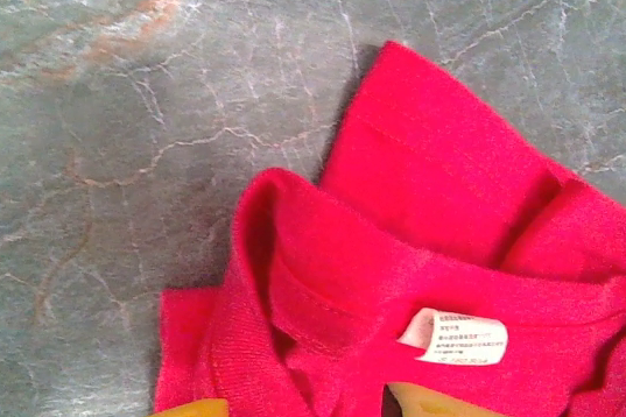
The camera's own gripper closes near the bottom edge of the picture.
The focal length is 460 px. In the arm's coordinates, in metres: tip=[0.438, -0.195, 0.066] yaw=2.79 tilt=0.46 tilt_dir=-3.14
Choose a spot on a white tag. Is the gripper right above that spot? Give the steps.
White tag: pixel (452, 338)
Spot straight below the gripper: (267, 355)
Gap right in the image: about 0.053 m
Gap up in the image: about -0.005 m (measured in the arm's xy plane; from this camera angle, the point appears above the landing spot)
Image right, in the arm's axes = (cos(yaw), sin(yaw)) = (cos(2.79), sin(2.79)) = (-0.939, 0.344)
Image up, in the arm's axes = (-sin(yaw), cos(yaw)) = (-0.344, -0.939)
Move = gap right * image right + gap up * image up = 0.053 * (-0.939, 0.344) + (-0.005) * (-0.344, -0.939) = (-0.048, 0.023) m
Goal = tip + move = (0.438, -0.195) + (-0.048, 0.023) = (0.390, -0.172) m
Length of the move = sqrt((-0.048)^2 + 0.023^2) = 0.053 m
Lined up (within 0.02 m)? 0.053 >= 0.02, so no
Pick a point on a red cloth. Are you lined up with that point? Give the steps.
Red cloth: pixel (435, 210)
Spot straight below the gripper: (267, 355)
Gap right in the image: about 0.064 m
Gap up in the image: about 0.026 m
Image right, in the arm's axes = (cos(yaw), sin(yaw)) = (cos(2.79), sin(2.79)) = (-0.939, 0.344)
Image up, in the arm's axes = (-sin(yaw), cos(yaw)) = (-0.344, -0.939)
Move = gap right * image right + gap up * image up = 0.064 * (-0.939, 0.344) + 0.026 * (-0.344, -0.939) = (-0.069, -0.002) m
Goal = tip + move = (0.438, -0.195) + (-0.069, -0.002) = (0.369, -0.197) m
Length of the move = sqrt((-0.069)^2 + (-0.002)^2) = 0.069 m
Lined up (within 0.02 m)? 0.069 >= 0.02, so no
